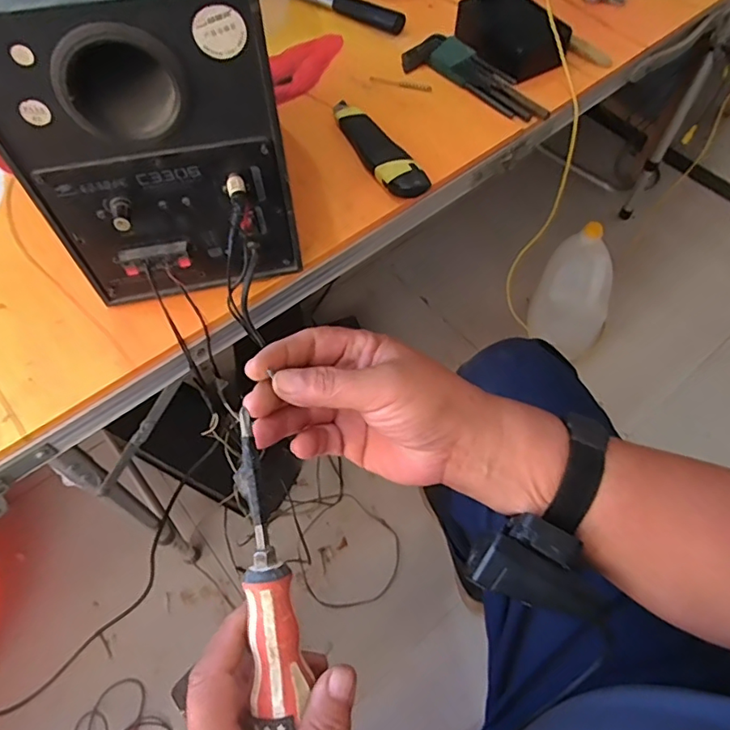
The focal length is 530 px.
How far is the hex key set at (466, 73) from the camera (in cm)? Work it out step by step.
Edges: (404, 53), (549, 116)
Physical size across the line of sight ≈ 17.4 cm
Apparent size = sqrt((549 - 404)^2 + (116 - 53)^2) = 158 px
Depth = focal length * physical size / apparent size = 530 * 17.4 / 158 = 58.4 cm
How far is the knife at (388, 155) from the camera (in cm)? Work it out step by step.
Edges: (333, 107), (421, 195)
Physical size across the line of sight ≈ 12.4 cm
Apparent size = sqrt((421 - 333)^2 + (195 - 107)^2) = 124 px
Depth = focal length * physical size / apparent size = 530 * 12.4 / 124 = 53.0 cm
